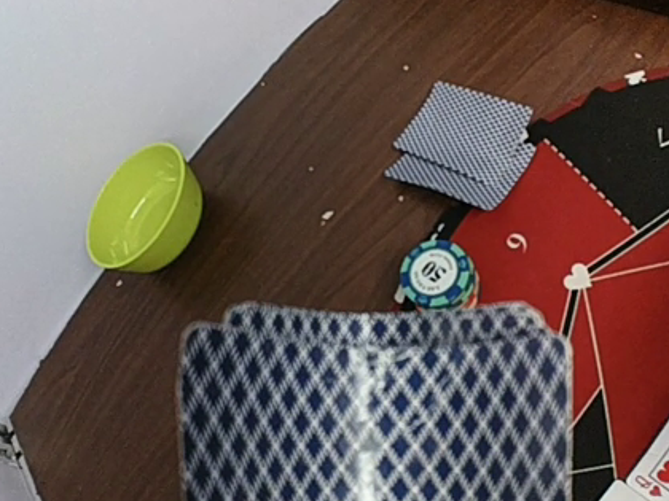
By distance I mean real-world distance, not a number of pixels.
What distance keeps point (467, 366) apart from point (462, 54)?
375mm

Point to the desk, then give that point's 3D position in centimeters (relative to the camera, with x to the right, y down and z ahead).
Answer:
[324,159], at (-0.8, -6.9, 40.4)

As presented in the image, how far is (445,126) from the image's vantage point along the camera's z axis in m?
0.362

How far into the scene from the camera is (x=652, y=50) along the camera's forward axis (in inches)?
12.40

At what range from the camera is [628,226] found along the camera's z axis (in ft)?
0.901

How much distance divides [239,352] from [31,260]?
462mm

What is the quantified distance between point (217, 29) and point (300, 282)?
24.7 centimetres

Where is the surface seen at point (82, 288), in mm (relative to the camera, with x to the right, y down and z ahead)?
(-247, 34, 484)

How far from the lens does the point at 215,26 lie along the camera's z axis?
44.2cm

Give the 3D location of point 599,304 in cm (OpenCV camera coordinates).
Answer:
(14.3, 2.8, 26.5)

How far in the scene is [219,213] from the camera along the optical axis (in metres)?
0.433

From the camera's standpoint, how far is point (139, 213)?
1.501 ft

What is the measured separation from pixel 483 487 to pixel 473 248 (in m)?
0.266

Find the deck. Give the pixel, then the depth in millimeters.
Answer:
(375,477), 59 millimeters

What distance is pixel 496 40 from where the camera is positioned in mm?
380

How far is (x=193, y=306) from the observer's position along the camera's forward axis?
15.90 inches

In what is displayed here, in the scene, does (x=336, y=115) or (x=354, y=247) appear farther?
(x=336, y=115)

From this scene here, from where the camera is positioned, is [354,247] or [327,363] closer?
[327,363]

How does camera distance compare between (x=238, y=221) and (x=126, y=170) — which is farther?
(x=126, y=170)
